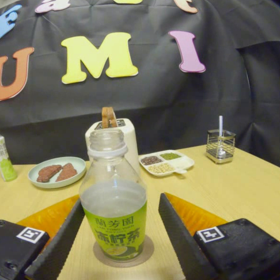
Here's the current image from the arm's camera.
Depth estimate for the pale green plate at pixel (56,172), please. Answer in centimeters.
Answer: It's 42.6cm away.
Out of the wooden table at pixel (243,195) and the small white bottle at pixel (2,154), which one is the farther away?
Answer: My answer is the small white bottle.
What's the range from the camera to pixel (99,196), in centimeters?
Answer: I'd say 10.9cm.
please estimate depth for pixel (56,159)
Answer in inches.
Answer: Around 19.4in.
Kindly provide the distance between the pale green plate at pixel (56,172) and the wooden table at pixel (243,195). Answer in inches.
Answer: Straight line: 20.9in.
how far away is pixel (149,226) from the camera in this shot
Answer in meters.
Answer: It's 0.229m away.
